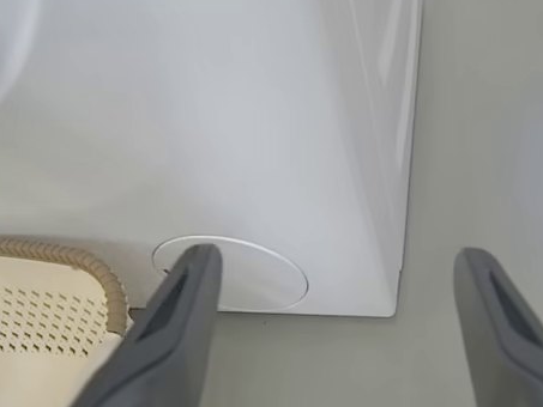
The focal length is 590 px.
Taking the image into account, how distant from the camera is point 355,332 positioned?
1.424ft

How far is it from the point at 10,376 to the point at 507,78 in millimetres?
511

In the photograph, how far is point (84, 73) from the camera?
25.9 centimetres

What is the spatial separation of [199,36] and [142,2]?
0.080ft

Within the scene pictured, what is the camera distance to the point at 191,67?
244mm

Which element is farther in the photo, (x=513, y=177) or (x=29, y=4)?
(x=513, y=177)

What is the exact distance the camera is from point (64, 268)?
1.258 ft

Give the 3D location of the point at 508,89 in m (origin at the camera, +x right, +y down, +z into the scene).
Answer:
(0.221, -0.106, 0.522)

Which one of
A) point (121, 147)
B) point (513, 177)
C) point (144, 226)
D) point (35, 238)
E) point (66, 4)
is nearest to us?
point (66, 4)

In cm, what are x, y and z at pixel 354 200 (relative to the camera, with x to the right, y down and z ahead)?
(4.4, -0.1, 30.1)

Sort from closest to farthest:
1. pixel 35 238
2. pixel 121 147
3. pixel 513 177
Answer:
pixel 121 147
pixel 35 238
pixel 513 177

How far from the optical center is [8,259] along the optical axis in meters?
0.404

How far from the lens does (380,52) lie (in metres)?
0.329

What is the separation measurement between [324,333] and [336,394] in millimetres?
46

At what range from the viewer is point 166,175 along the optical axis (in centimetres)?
31.3

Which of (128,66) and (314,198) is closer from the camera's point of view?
(128,66)

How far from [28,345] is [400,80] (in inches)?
14.49

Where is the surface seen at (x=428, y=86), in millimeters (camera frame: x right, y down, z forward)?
(153, -113, 550)

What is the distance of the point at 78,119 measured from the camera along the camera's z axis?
0.937ft

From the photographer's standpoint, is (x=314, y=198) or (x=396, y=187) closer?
(x=314, y=198)

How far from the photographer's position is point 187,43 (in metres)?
0.233

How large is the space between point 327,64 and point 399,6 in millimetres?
224

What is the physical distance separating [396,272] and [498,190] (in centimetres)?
13.4
